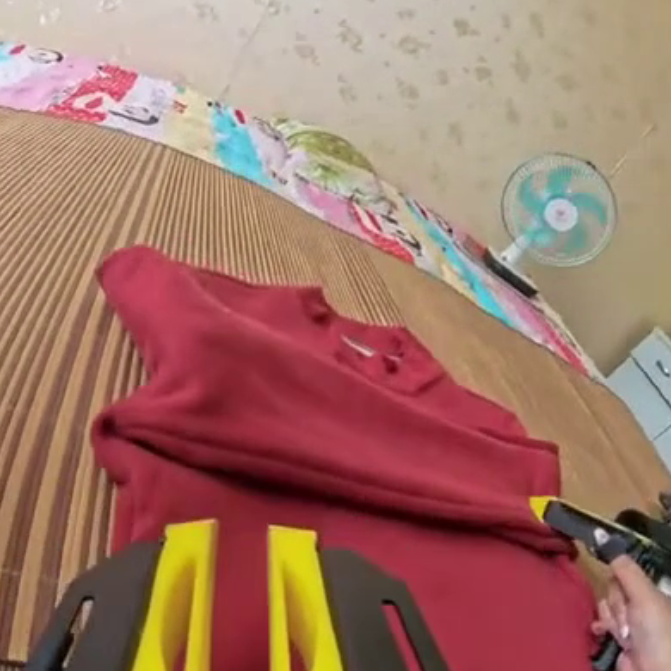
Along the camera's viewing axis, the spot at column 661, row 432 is 240.6 cm out.
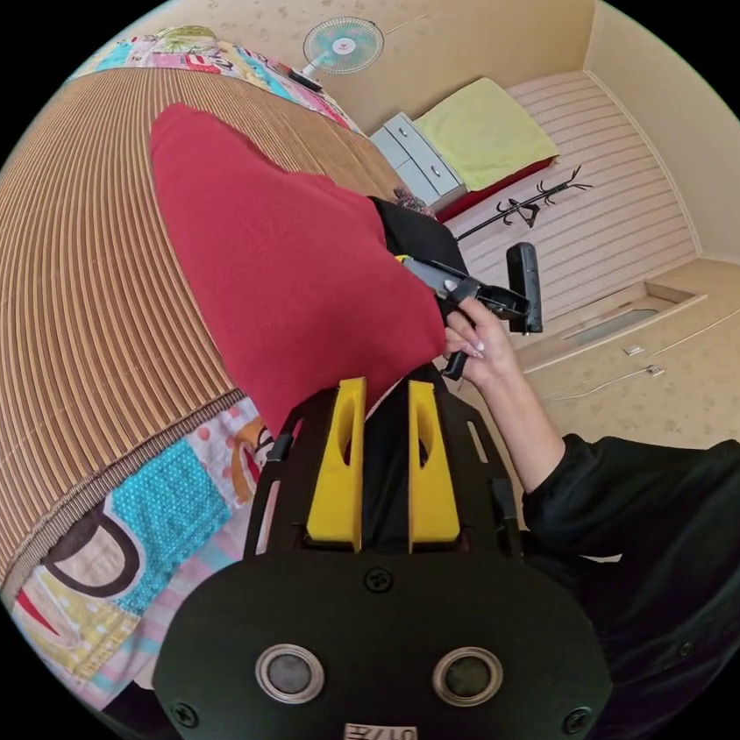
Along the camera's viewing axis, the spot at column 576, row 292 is 224.5 cm out.
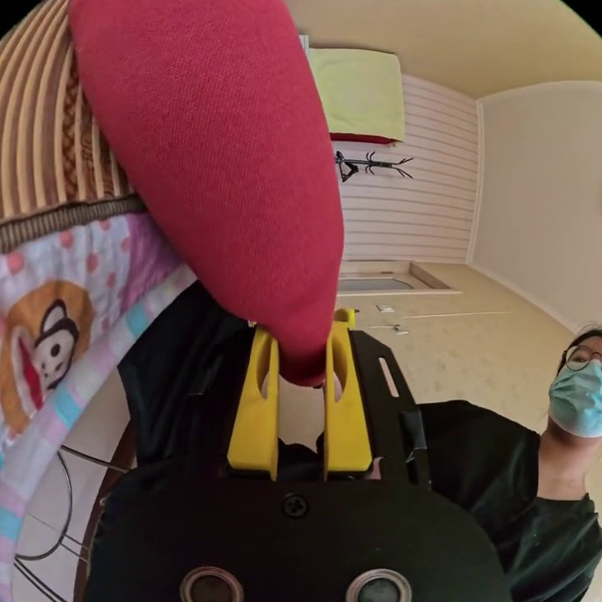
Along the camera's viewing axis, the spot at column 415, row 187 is 279.8 cm out.
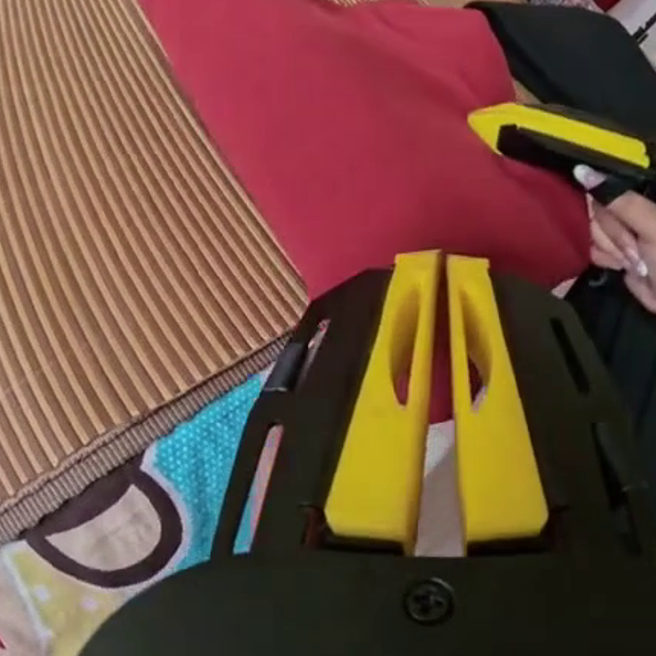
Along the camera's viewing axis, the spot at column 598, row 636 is 4.0 cm out.
